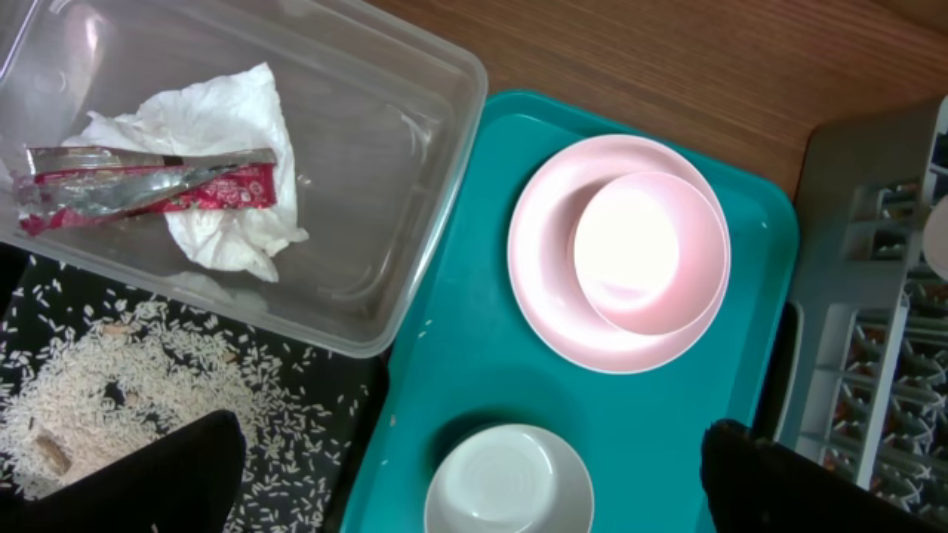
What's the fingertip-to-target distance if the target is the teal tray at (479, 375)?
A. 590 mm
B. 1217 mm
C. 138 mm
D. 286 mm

D

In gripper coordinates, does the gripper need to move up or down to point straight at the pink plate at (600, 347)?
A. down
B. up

A

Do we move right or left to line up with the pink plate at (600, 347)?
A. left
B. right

B

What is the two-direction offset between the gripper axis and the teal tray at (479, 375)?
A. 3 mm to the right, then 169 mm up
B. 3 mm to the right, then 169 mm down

B

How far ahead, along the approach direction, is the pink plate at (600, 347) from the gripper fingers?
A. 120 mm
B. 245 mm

B

